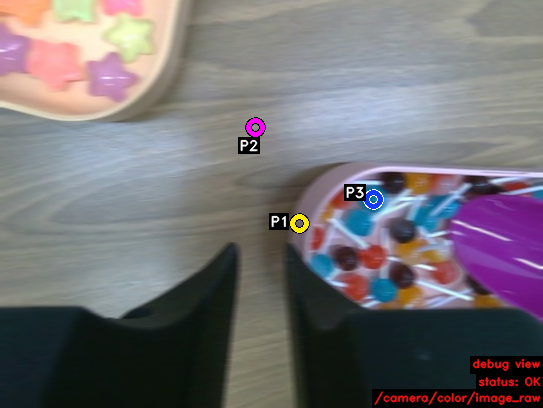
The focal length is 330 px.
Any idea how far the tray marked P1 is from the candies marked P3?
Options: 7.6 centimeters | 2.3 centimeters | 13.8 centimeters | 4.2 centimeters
4.2 centimeters
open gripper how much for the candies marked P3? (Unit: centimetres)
1.4 centimeters
